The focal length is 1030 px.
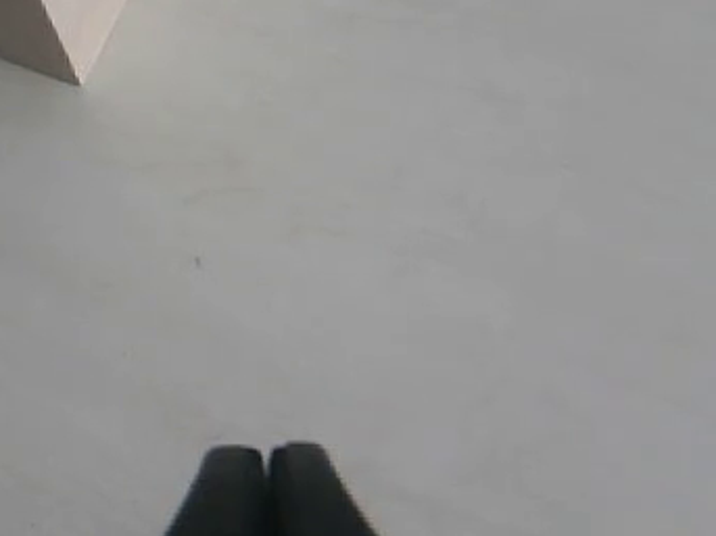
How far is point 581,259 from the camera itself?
320mm

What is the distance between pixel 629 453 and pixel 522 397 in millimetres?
33

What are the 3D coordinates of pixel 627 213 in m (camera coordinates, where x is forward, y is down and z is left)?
(0.325, -0.017, -0.081)

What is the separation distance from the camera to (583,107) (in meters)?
0.33

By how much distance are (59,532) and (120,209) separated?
3.88 inches

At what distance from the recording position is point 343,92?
33.2cm

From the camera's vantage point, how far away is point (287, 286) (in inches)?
12.33

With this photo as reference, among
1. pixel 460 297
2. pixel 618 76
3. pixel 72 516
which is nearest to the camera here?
pixel 72 516

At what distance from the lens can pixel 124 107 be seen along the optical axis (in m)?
0.33

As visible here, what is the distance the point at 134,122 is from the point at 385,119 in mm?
81

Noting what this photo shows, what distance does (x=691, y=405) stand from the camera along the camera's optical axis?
310mm

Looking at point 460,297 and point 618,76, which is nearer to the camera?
point 460,297

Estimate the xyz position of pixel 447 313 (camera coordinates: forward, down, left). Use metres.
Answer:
(0.313, 0.014, -0.027)

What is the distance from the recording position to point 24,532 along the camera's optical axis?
0.29 metres

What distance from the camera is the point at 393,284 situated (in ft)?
1.03

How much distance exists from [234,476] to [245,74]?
0.24 meters

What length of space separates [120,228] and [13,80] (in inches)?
2.51

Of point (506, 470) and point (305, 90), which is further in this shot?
point (305, 90)

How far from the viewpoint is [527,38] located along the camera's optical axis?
340 millimetres

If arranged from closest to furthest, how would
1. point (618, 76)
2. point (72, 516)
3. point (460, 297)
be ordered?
point (72, 516)
point (460, 297)
point (618, 76)

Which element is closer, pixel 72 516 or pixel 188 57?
pixel 72 516

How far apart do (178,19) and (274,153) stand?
58 mm

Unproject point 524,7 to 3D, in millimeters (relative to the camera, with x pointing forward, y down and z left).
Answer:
(343, -86, -54)
